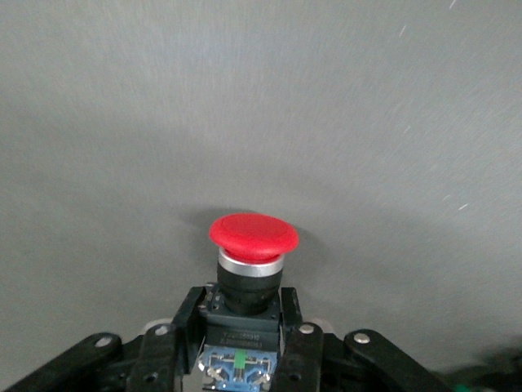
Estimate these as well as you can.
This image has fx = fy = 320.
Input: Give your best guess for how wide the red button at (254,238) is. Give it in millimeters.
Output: About 41mm.
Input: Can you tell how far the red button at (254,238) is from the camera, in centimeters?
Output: About 14.1cm.
